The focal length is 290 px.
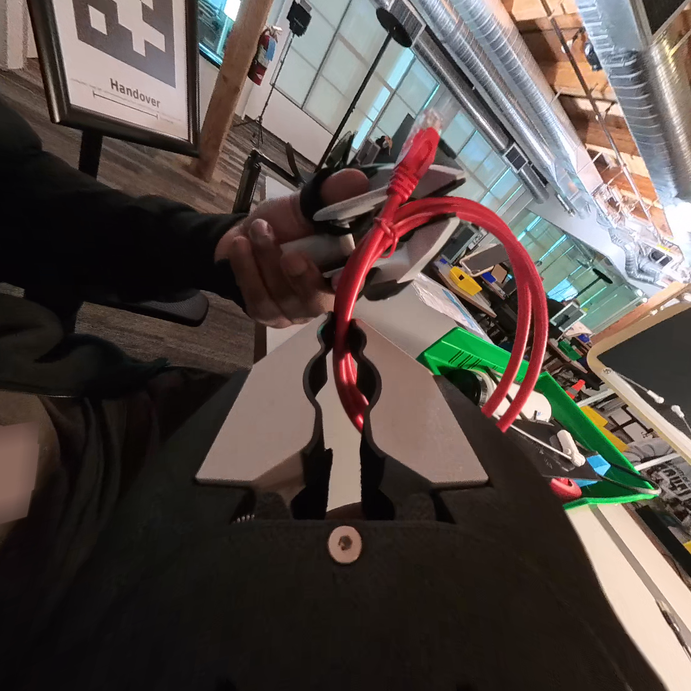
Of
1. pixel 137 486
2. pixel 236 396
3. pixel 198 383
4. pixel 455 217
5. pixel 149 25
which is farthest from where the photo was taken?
pixel 149 25

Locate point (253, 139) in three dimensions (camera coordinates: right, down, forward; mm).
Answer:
(-1544, -3465, 4867)

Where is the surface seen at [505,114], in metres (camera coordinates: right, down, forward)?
(2.603, -3.763, 4.718)

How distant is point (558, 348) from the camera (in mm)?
3929

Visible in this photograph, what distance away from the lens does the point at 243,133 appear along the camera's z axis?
187.21 inches

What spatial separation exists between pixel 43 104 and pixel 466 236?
10.292ft

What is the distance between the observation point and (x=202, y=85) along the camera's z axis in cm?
287.7

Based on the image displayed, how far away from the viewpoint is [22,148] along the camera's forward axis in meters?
0.240

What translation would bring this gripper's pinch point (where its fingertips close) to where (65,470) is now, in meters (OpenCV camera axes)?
(-0.214, 0.111, 0.071)

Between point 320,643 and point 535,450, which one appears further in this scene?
point 535,450

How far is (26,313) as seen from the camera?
27.1cm

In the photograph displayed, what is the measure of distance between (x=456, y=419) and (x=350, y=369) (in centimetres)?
6.2

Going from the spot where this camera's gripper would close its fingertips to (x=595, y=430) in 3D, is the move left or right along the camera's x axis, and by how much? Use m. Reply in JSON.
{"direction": "right", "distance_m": 0.386}

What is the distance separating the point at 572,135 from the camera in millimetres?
4504

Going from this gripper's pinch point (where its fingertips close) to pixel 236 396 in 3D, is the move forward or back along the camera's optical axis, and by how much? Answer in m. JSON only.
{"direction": "back", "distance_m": 0.067}

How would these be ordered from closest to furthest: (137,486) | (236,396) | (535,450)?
1. (137,486)
2. (236,396)
3. (535,450)

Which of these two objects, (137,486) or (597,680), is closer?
(597,680)

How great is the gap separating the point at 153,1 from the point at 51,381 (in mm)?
534

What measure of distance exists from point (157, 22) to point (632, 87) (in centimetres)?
364.5

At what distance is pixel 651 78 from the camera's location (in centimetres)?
222.2

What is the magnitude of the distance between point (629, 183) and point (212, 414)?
7188mm

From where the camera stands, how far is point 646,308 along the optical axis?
16.388 feet

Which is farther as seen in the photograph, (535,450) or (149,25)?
(149,25)

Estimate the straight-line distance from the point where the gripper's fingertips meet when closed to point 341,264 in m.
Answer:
0.064

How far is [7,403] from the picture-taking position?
0.684 feet

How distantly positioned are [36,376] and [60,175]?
0.597ft

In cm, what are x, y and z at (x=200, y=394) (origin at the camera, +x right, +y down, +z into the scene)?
(-18.4, 6.2, 36.9)
